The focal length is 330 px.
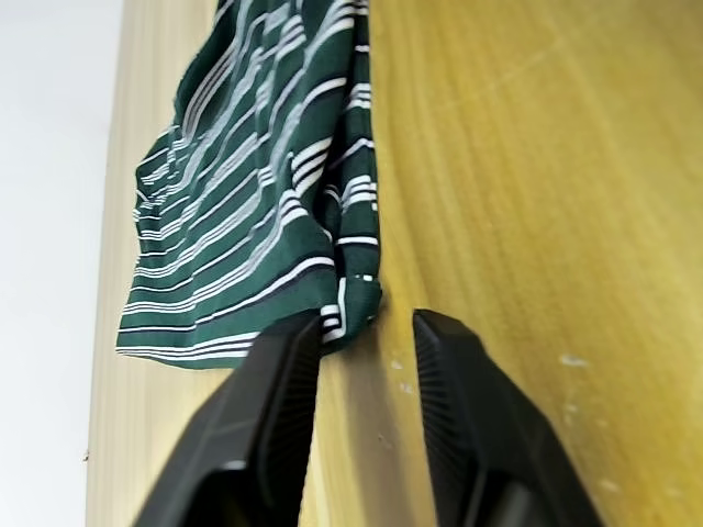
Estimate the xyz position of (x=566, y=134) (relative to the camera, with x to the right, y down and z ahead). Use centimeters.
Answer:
(5.0, -3.6, 7.9)

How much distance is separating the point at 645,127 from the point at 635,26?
24mm

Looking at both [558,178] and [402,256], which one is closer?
[558,178]

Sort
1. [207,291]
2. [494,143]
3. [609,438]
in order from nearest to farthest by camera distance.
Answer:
[609,438] → [494,143] → [207,291]

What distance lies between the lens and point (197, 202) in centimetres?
23.4

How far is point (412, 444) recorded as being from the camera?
98 millimetres

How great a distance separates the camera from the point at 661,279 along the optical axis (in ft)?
0.21

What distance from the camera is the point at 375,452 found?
107 millimetres

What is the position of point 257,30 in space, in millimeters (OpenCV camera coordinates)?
(-58, -147, 192)

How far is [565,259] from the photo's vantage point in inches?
3.05

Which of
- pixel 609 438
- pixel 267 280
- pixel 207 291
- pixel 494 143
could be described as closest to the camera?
pixel 609 438

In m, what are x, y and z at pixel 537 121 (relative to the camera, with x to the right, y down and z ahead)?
(0.046, -0.042, 0.085)

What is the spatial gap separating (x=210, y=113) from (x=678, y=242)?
257 mm

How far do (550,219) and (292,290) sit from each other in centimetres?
8.4

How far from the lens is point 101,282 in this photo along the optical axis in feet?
1.52

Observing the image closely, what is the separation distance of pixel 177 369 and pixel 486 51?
0.25 meters

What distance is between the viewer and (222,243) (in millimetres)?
196

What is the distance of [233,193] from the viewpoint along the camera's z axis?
0.20 meters

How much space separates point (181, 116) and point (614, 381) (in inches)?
11.65

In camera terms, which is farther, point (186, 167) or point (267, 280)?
point (186, 167)

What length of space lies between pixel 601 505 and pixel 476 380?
0.112 feet

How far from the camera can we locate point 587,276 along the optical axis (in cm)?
7.4

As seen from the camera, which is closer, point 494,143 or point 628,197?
point 628,197
